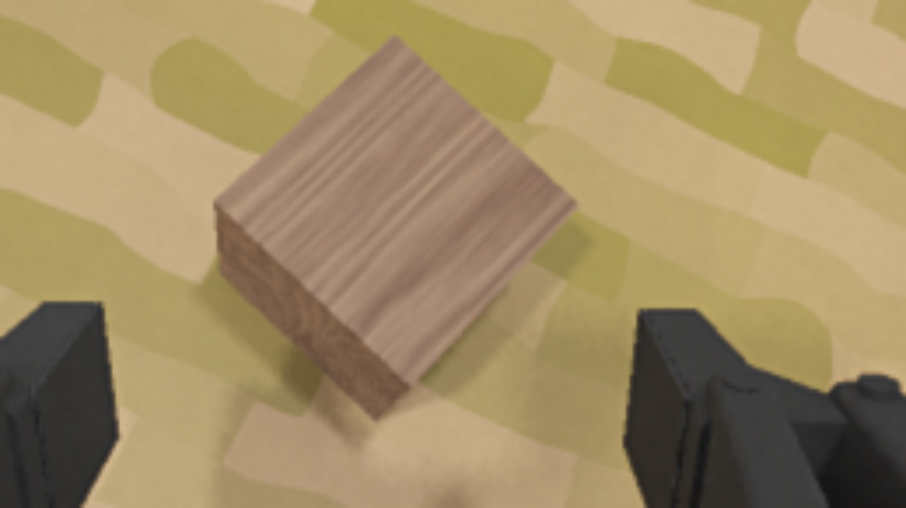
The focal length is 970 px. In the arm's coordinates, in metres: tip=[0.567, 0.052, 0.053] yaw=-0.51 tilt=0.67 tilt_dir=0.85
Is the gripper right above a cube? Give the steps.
Cube: at (383, 225)
Going straight down, the gripper lands at: (317, 447)
Offset right in the picture ~ 0.008 m
Offset up in the picture ~ 0.040 m
Picture right, in the arm's axes = (cos(yaw), sin(yaw)) = (cos(-0.51), sin(-0.51)) = (0.873, -0.488)
Picture up, in the arm's axes = (-sin(yaw), cos(yaw)) = (0.488, 0.873)
Move = offset right * picture right + offset up * picture up = 0.008 * (0.873, -0.488) + 0.040 * (0.488, 0.873) = (0.027, 0.031) m
Goal = tip + move = (0.567, 0.052) + (0.027, 0.031) = (0.594, 0.083) m
Distance to move = sqrt(0.027**2 + 0.031**2) = 0.041 m
Lined up (within 0.02 m)? 0.041 >= 0.02, so no
